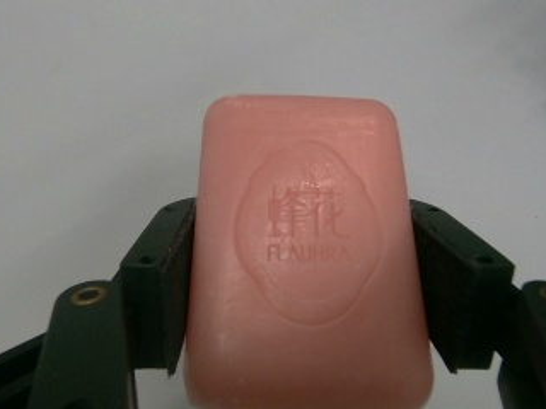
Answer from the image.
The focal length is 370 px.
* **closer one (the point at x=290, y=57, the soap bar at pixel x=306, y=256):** The soap bar at pixel x=306, y=256.
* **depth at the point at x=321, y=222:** 8 cm.
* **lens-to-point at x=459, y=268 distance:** 7 cm.
